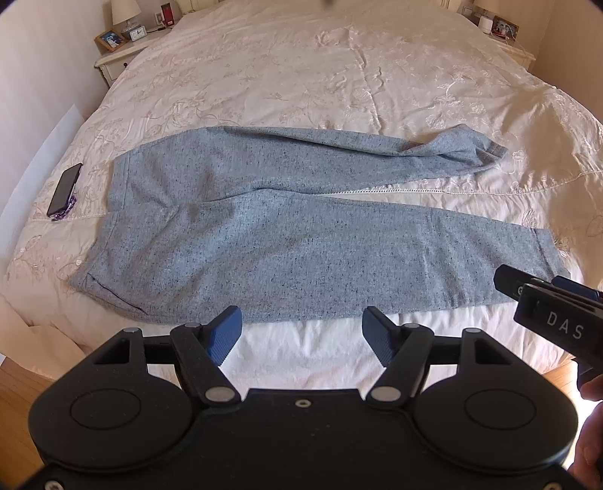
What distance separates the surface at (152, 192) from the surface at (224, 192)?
15.4 cm.

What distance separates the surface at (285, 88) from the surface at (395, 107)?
26.9 cm.

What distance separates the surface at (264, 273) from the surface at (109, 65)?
191.4 cm.

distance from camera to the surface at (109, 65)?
120.8 cm.

